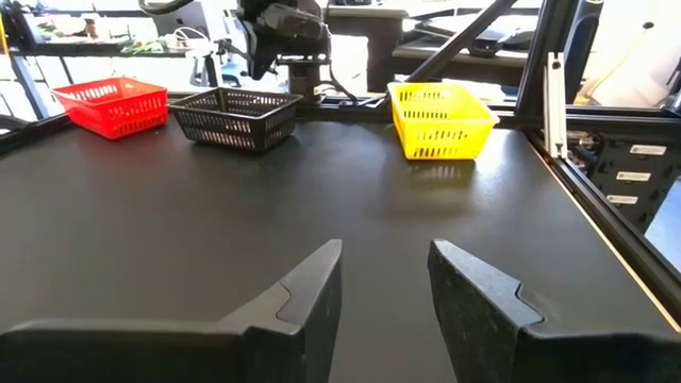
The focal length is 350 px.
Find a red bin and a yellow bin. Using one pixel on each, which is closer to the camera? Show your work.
Red bin: at (117, 106), depth ≈ 48.9 cm
Yellow bin: at (445, 121), depth ≈ 40.2 cm
Compare the depths: 40.2 < 48.9
Closer to the camera: yellow bin
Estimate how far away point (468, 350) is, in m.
0.07
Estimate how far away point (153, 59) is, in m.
1.91
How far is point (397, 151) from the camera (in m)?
0.46
